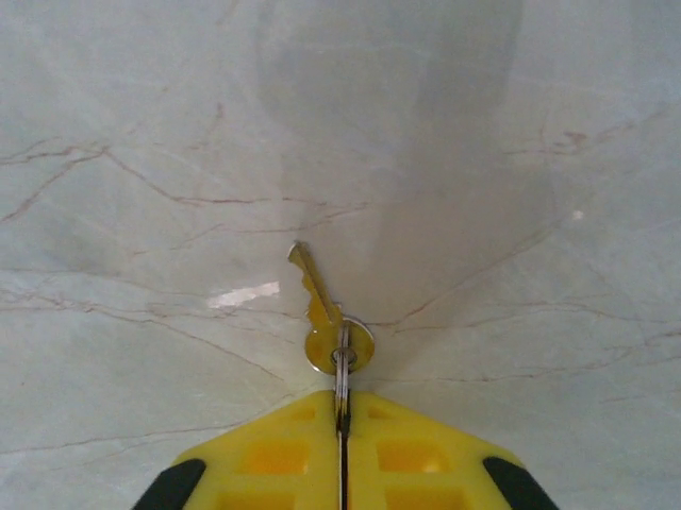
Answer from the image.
Q1. Work out how far point (344, 48) is from the camera's viewpoint.
A1. About 61 millimetres

Q2. Need the camera-distance difference: the small brass key located at (316, 303) minus point (218, 470).
A2. About 21 millimetres

Q3. Estimate the distance between the camera and point (193, 414).
A3. About 103 millimetres

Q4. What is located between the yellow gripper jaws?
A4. A metal ring is held between the yellow gripper jaws.

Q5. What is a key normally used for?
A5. Opening and closing locks.

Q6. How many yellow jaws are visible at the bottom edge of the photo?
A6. There are two yellow jaws visible.

